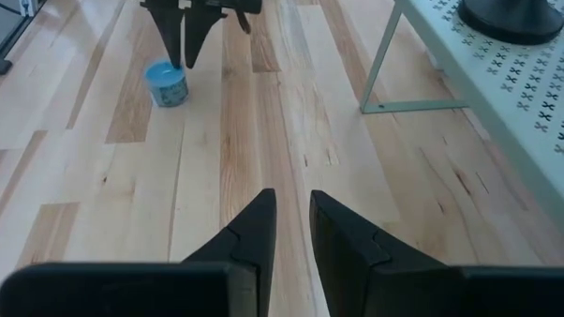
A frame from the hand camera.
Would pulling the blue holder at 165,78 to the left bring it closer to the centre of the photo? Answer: no
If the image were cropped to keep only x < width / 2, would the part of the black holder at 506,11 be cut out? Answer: yes
